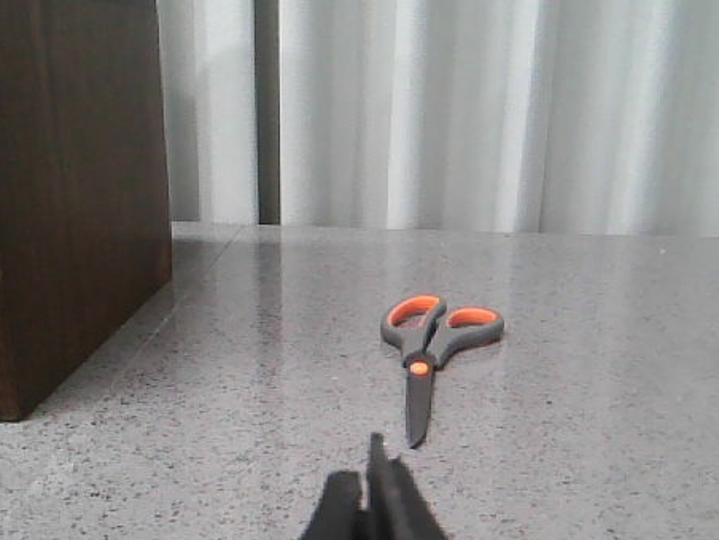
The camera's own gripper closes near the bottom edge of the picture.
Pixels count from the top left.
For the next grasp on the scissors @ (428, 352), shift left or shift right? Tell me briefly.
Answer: For the scissors @ (428, 352), it's right.
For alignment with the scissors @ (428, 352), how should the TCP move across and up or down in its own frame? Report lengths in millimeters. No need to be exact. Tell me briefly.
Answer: Go 37 millimeters to the right and 114 millimeters down.
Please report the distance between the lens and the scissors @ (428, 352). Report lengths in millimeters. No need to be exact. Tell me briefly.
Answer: Its depth is about 463 millimeters.
